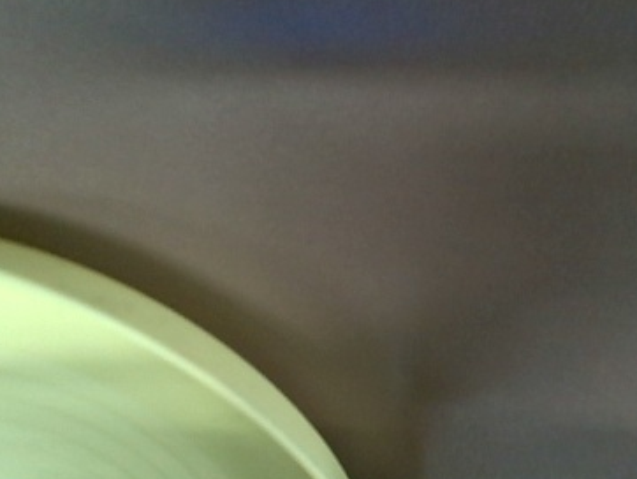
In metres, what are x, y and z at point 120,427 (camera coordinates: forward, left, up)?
(0.144, 0.040, -0.039)

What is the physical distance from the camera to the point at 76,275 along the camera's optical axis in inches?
5.01

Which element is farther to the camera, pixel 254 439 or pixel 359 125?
pixel 254 439

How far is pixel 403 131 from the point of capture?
11.1 cm

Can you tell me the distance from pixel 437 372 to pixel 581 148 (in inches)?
2.06

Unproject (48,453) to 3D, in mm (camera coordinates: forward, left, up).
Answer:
(151, 58, -46)

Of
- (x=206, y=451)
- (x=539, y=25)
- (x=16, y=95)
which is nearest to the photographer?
(x=539, y=25)

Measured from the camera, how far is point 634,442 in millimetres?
133

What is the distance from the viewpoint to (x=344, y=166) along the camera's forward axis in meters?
0.116

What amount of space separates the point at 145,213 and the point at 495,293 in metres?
0.065

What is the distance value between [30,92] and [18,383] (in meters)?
0.058

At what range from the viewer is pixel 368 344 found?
13.3 cm

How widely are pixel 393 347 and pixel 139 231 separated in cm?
5.2

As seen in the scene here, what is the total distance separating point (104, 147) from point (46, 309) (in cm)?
3.2

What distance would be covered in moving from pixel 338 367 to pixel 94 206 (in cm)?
5.4

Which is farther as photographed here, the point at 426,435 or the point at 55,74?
the point at 426,435

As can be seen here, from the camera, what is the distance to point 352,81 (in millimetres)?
109

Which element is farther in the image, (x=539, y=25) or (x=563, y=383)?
(x=563, y=383)

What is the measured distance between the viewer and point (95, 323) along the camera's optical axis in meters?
0.129

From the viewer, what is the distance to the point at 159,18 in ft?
0.364

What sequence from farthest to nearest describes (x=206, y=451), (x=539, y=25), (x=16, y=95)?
(x=206, y=451) > (x=16, y=95) > (x=539, y=25)

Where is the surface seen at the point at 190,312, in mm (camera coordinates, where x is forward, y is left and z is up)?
(136, 24, -14)

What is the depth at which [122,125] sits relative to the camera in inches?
4.76
